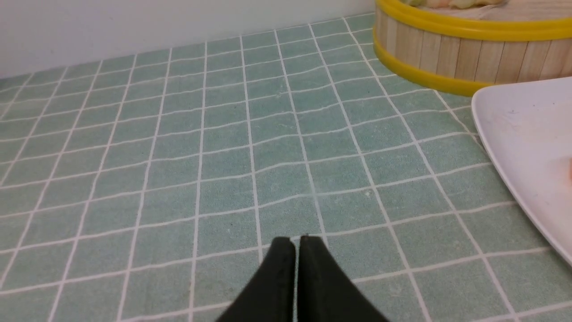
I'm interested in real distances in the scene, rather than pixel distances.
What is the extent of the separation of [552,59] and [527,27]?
40mm

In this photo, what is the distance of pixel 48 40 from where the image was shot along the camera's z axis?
20.57 inches

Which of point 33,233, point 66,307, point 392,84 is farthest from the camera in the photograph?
point 392,84

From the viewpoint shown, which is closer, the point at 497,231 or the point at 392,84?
the point at 497,231

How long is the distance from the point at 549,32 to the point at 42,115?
1.670ft

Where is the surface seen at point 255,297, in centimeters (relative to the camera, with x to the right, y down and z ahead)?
(-0.7, 2.7, 8.2)

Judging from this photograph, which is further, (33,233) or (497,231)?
(33,233)

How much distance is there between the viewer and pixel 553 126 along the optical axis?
333 millimetres

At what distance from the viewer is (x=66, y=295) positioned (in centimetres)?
27.6

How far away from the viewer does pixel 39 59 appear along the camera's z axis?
53.7cm

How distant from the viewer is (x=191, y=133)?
15.70 inches

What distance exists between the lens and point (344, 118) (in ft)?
1.264

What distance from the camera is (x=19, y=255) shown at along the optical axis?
0.306m

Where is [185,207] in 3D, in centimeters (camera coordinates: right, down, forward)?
(-8.2, 3.3, 32.4)

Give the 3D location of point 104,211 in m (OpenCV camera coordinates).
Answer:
(-0.149, 0.037, 0.331)

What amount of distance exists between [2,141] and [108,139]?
12.3 cm

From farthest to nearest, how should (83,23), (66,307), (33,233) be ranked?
(83,23) > (33,233) > (66,307)

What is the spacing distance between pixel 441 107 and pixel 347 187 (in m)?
0.135

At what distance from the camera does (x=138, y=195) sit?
34.1 centimetres

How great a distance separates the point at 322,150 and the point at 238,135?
3.37 inches

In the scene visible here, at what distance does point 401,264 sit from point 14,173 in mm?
358

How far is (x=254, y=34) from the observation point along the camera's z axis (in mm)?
548

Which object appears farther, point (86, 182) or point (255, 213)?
point (86, 182)
